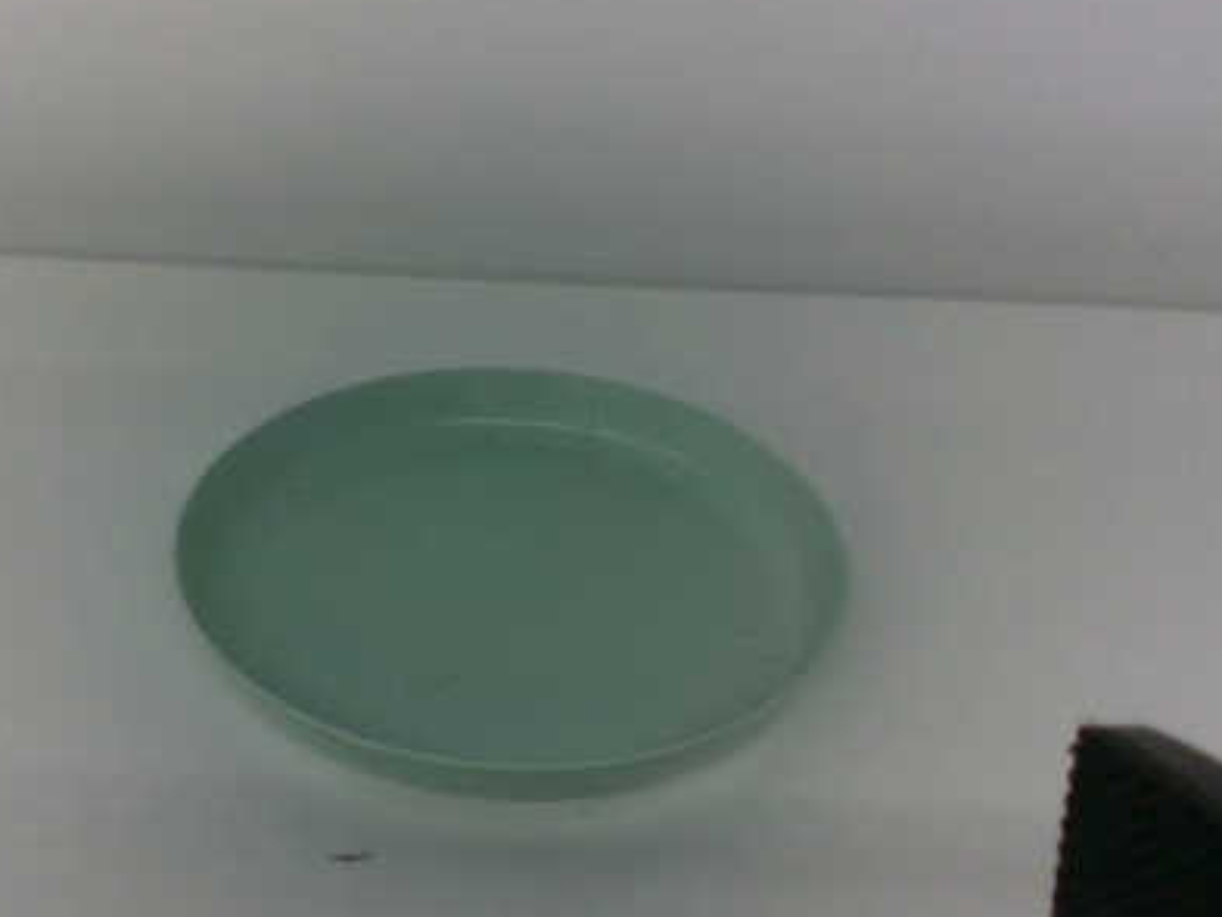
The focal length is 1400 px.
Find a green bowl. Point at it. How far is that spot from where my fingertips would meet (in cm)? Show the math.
Where the fingertips would meet: pixel (526, 899), depth ~ 11.9 cm
Green bowl: pixel (511, 570), depth ~ 41.9 cm
Forward = object depth - fingertip depth = 41.9 - 11.9 = 30.0 cm
Right of the fingertips ~ 1.4 cm
Down from the fingertips ~ -1.7 cm
Straight-line distance = sqrt(forward**2 + right**2 + down**2) = sqrt(30.0**2 + 1.4**2 + (-1.7)**2) = 30.1 cm
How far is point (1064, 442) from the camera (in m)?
0.496
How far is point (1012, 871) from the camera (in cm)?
33.5
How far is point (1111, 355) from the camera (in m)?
0.556
